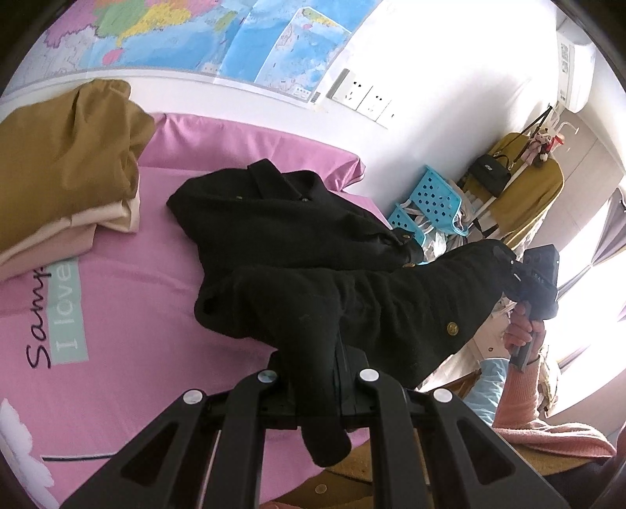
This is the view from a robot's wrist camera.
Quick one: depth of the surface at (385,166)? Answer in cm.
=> Approx. 70.7 centimeters
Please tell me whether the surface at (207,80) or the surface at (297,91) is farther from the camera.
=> The surface at (297,91)
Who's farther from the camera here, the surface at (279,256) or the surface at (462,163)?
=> The surface at (462,163)
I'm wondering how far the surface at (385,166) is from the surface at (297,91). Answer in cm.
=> Approx. 43.0 centimeters
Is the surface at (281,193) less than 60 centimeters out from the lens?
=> Yes
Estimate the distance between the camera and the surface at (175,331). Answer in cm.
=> Approx. 20.5 centimeters
